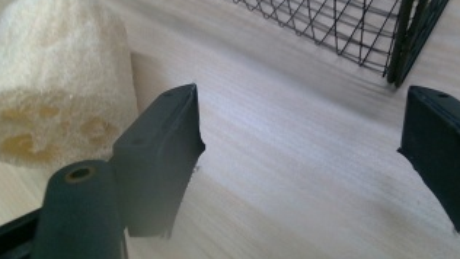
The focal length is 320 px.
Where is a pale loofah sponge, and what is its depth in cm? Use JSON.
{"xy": [51, 111], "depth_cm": 13.1}
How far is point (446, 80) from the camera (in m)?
0.15
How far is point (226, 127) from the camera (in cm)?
16.8
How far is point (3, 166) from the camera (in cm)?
18.5
